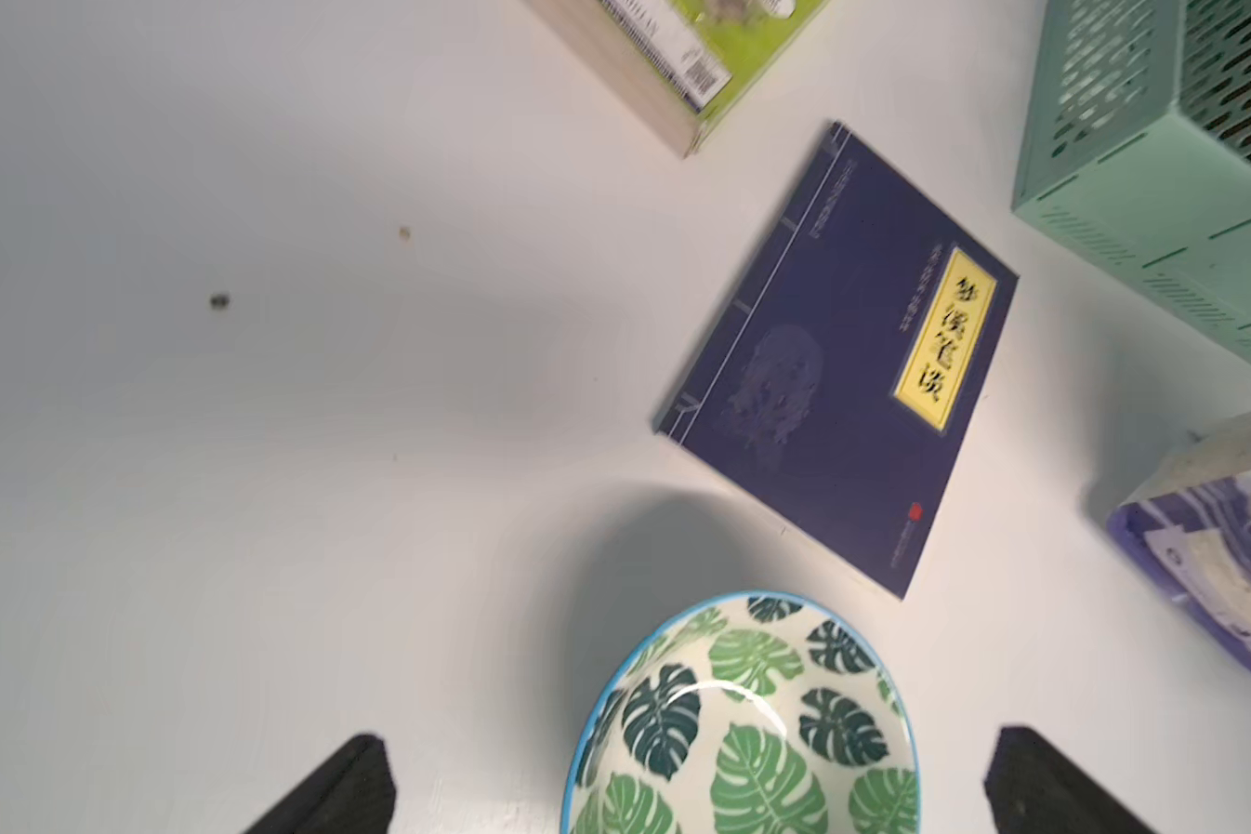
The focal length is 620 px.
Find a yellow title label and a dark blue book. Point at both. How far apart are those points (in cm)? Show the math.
Yellow title label: pixel (937, 363), depth ≈ 31.3 cm
Dark blue book: pixel (825, 398), depth ≈ 28.9 cm
Offset in the image plane ≈ 6.3 cm
Depth offset = 31.3 − 28.9 = 2.4 cm
Straight-line distance = √(offset in the image plane² + depth offset²) = √(6.3² + 2.4²) = 6.7 cm
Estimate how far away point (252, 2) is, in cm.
24.7
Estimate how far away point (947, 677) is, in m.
0.286
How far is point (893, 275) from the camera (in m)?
0.316
